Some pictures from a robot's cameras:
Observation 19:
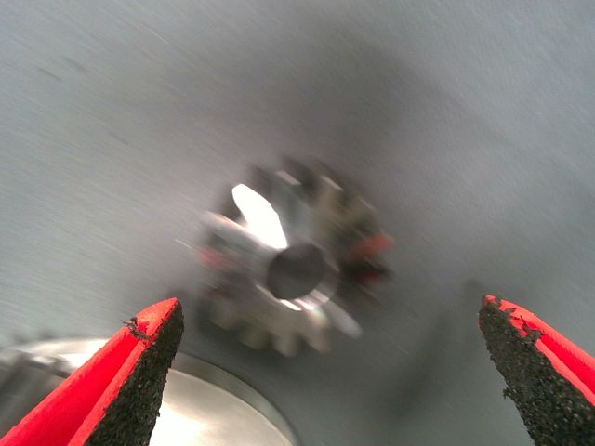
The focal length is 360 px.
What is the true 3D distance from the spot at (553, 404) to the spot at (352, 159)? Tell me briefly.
Estimated: 70 mm.
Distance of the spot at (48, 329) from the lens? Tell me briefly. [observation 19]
That's 100 mm.
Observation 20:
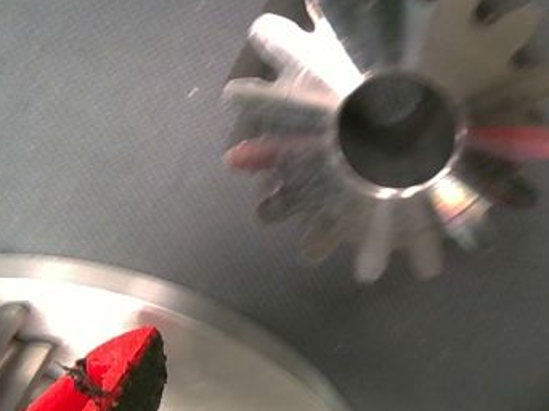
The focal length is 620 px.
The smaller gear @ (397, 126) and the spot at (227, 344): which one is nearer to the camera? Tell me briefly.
The nearer one is the smaller gear @ (397, 126).
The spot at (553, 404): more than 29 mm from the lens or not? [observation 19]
Yes
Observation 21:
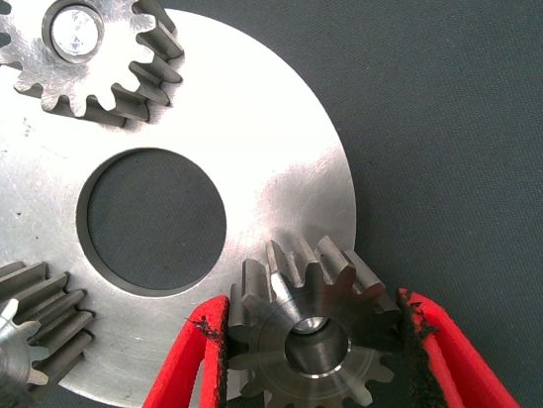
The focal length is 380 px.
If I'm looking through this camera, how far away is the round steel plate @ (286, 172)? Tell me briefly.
The round steel plate @ (286, 172) sits about 126 mm away.
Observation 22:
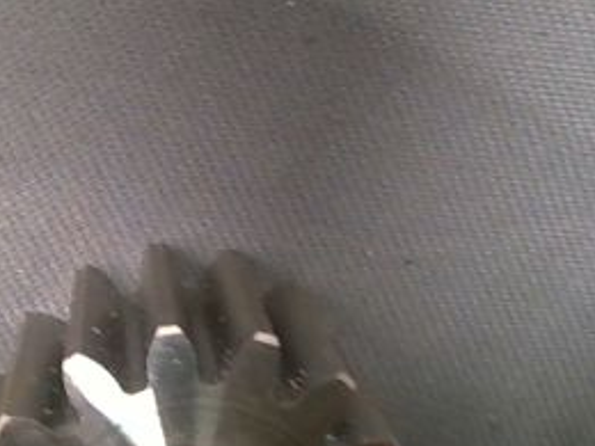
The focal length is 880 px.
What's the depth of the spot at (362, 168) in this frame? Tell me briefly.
Maybe 107 mm.
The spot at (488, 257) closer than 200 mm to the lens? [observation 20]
Yes
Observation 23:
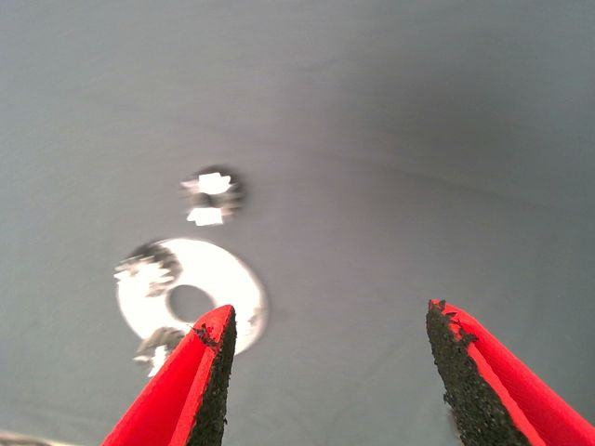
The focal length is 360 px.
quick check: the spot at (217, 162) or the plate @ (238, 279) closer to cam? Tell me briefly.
That's the spot at (217, 162).
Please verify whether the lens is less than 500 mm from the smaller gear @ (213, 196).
Yes
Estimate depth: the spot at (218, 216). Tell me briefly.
Estimated at 299 mm.
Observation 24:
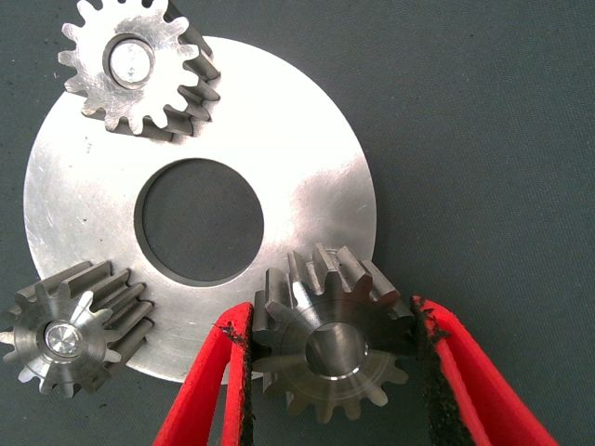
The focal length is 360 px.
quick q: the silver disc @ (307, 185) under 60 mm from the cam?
No
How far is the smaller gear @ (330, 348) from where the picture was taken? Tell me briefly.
Roughly 91 mm from the viewpoint.
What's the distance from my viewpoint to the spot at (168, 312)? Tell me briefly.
Roughly 146 mm.
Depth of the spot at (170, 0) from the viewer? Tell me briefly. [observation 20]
Maybe 92 mm.
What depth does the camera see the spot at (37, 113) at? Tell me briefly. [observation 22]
The spot at (37, 113) sits about 97 mm away.
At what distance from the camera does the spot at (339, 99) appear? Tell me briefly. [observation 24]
Its depth is about 140 mm.
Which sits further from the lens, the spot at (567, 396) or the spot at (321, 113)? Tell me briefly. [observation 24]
The more distant is the spot at (567, 396).
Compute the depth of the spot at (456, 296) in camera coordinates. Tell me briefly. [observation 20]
113 mm, roughly.
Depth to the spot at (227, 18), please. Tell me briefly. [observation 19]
Looks like 82 mm.
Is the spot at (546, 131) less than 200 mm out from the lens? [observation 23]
No
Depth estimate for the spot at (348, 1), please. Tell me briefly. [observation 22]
Close to 101 mm.
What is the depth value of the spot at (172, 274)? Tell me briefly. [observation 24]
About 147 mm from the camera.
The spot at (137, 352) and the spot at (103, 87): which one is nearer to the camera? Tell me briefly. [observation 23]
The spot at (103, 87) is closer.
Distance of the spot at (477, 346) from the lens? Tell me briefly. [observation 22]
The depth is 117 mm.
